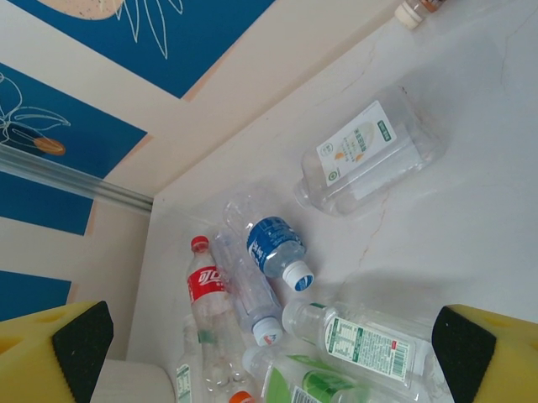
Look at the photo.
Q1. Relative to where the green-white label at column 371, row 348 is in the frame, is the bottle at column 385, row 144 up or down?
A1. Up.

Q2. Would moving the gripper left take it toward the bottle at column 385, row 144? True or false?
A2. False.

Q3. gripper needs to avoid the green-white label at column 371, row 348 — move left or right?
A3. Left.

